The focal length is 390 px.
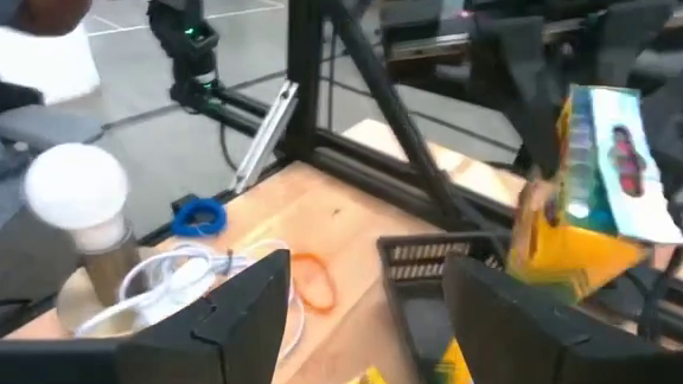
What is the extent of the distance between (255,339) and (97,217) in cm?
23.1

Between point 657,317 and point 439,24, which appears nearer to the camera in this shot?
point 439,24

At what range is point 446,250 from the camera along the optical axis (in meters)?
0.384

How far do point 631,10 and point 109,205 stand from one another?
31.3 cm

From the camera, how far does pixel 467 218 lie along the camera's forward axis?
426 mm

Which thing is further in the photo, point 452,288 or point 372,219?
point 372,219

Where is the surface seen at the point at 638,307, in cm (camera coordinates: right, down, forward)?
(27.0, 10.5, 34.6)

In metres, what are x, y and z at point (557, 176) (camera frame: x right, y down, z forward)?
(0.087, -0.006, 0.155)

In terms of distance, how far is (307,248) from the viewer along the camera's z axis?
0.402m

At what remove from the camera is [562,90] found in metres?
0.202

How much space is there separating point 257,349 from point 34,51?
2.709 m

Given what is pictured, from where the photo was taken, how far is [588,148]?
0.140 meters

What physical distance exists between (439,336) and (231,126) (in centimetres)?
42.6

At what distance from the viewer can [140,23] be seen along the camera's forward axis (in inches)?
133.68

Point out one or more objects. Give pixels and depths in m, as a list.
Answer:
- crayon box [589,197]: 0.132 m

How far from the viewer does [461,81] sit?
0.226 meters

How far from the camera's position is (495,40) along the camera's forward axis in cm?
19.0

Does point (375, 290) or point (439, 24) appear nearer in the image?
point (439, 24)
